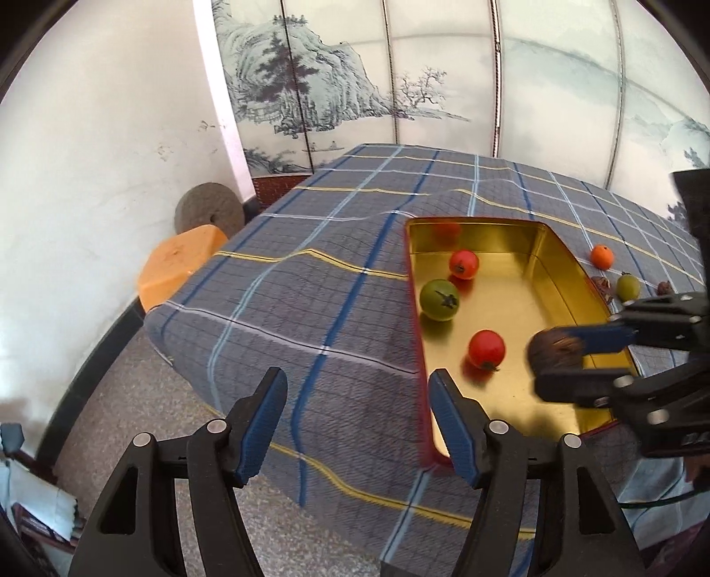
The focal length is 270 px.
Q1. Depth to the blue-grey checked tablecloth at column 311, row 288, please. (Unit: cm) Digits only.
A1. 27.8

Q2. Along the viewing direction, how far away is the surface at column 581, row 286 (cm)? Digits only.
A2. 19.6

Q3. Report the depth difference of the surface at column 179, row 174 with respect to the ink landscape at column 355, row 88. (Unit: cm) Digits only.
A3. 20.0

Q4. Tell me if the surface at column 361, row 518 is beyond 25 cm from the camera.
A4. Nope

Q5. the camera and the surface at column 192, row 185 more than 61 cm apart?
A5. Yep

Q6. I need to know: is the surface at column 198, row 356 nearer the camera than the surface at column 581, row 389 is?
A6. Nope

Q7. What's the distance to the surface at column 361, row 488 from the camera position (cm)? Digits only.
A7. 16.1

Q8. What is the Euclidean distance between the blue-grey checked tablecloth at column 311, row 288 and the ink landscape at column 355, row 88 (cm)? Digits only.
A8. 119.2

